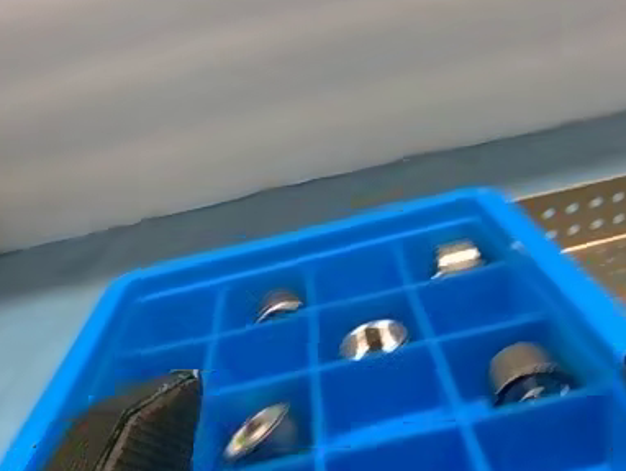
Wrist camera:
| the spot at <559, 13> distance from lens | 57.0 cm. |
| range to the spot at <174, 470> | 8.9 cm. |
| camera depth of the spot at <266, 314> | 33.2 cm. |
| the spot at <469, 389> camera depth | 25.8 cm. |
